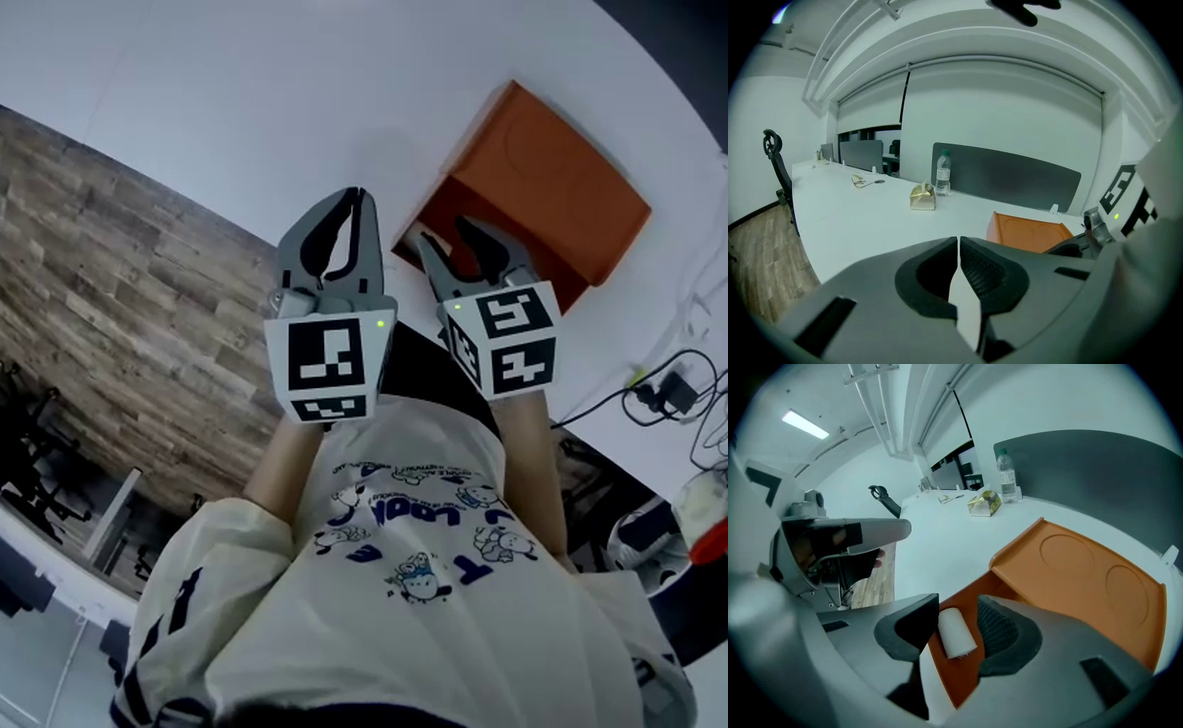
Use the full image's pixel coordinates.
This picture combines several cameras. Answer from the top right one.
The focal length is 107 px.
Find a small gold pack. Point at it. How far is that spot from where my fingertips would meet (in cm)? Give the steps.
Where the fingertips would meet: at (965, 233), depth ≈ 11.0 cm
Small gold pack: at (923, 198), depth ≈ 38.0 cm
Forward = object depth − fingertip depth = 38.0 − 11.0 = 27.0 cm
Right of the fingertips ≈ -13.4 cm
Down from the fingertips ≈ -0.1 cm
Total distance = √(forward² + right² + down²) = √(27.0² + (-13.4)² + (-0.1)²) = 30.1 cm
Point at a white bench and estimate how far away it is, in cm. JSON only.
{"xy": [869, 213], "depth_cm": 31.4}
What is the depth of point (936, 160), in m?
0.54
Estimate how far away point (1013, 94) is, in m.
0.56
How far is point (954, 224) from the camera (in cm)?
34.3
